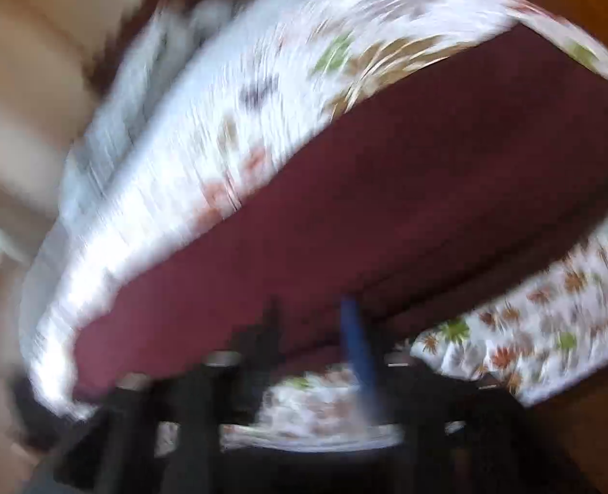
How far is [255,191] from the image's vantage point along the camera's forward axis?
1.014ft

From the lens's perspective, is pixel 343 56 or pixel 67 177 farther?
pixel 67 177

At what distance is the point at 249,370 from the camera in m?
0.080

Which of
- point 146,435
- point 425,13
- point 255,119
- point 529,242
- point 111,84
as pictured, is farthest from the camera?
point 111,84

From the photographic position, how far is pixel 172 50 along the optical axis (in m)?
1.097

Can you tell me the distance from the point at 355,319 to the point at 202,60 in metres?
1.374

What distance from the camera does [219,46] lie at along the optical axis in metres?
1.012

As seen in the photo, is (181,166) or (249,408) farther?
(181,166)

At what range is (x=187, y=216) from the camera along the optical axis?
420 mm

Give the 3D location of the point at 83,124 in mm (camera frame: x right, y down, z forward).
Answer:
(-1866, -991, 1819)

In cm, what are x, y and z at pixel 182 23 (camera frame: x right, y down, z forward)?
(-66.0, -117.3, 114.9)

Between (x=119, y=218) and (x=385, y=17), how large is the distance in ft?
2.960

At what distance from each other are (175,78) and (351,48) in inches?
46.65

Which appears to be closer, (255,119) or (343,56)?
(343,56)

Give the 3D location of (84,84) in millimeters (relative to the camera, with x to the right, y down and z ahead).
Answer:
(-1722, -1226, 1568)

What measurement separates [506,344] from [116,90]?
1831mm

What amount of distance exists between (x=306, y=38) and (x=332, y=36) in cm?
8.5

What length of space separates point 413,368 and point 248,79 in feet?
1.911

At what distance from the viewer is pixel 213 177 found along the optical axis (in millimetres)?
411

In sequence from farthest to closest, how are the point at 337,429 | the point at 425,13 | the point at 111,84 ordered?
the point at 111,84
the point at 425,13
the point at 337,429

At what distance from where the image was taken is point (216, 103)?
582mm

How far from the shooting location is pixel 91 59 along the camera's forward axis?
1436mm

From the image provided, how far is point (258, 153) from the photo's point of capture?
34.7 cm
